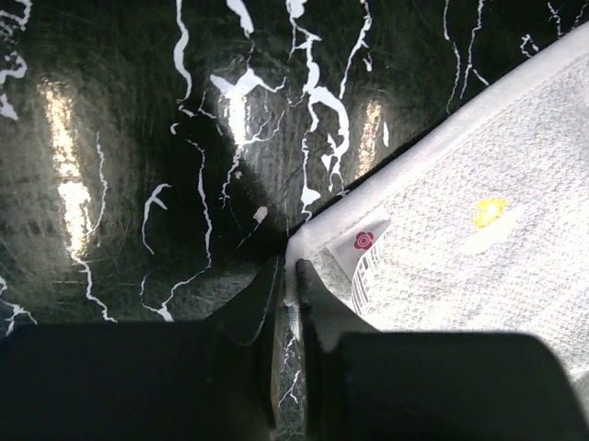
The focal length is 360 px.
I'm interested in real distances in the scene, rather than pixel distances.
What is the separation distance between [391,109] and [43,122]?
4.68 inches

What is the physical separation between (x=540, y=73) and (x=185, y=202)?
0.161 meters

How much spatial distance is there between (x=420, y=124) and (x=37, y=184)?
140 mm

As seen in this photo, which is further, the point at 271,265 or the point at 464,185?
the point at 464,185

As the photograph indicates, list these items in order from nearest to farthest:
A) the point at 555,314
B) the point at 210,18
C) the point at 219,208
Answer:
1. the point at 210,18
2. the point at 219,208
3. the point at 555,314

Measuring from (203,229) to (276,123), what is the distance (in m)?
0.048

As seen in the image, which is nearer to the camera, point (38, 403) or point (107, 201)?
point (38, 403)

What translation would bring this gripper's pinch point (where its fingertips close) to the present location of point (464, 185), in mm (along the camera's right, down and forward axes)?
(81, -37, 18)

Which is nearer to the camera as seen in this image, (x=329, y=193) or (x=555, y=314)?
(x=329, y=193)

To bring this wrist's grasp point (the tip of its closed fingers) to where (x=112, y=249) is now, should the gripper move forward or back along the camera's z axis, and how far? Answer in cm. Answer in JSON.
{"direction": "back", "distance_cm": 2.2}

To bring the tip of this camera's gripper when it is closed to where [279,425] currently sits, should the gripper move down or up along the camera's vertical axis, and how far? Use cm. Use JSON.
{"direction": "down", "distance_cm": 9.3}

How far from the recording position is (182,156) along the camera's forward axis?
12.2cm

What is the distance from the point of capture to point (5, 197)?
11.0 centimetres

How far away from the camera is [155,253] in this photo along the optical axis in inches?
5.24

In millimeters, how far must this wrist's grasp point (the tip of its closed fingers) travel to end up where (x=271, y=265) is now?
17

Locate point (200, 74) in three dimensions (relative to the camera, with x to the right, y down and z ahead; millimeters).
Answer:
(-31, -48, 114)

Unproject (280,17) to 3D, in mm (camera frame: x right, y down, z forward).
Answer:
(-5, -66, 115)

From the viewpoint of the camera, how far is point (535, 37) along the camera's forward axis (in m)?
0.148

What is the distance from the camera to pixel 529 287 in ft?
0.718

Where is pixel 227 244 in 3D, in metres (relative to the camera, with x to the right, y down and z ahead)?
(-0.027, 0.008, 0.141)

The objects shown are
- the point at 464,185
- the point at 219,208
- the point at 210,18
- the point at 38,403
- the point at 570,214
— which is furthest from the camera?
the point at 570,214

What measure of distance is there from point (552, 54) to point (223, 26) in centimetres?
14.2

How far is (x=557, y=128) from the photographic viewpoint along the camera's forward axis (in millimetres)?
172

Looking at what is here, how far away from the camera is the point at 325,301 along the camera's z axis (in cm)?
9.7

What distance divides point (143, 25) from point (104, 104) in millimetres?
26

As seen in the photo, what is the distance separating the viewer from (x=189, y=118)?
11.8 cm

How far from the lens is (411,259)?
0.176m
